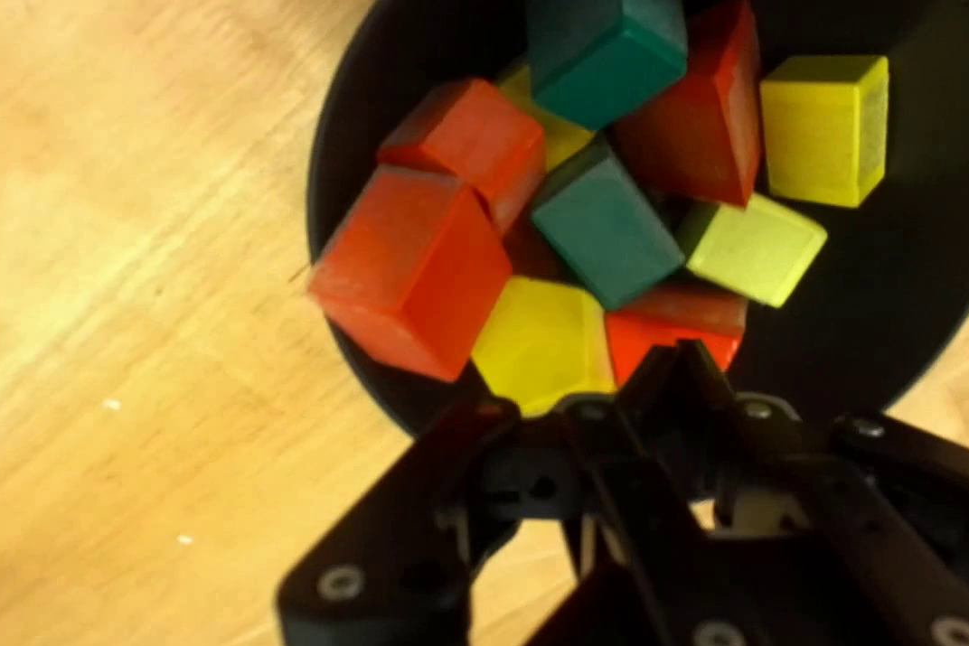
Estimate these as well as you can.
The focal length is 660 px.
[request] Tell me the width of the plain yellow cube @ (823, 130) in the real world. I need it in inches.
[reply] Probably around 1.3 in.
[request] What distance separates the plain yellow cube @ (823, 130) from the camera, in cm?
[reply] It's roughly 17.7 cm from the lens.
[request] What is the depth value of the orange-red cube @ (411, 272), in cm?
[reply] 15.0 cm or so.
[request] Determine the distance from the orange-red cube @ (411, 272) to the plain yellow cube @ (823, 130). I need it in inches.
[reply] I'd say 4.5 in.
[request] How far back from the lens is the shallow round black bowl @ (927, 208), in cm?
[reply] 18.2 cm from the camera.
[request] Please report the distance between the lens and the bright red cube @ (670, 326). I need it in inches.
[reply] Its depth is about 7.7 in.
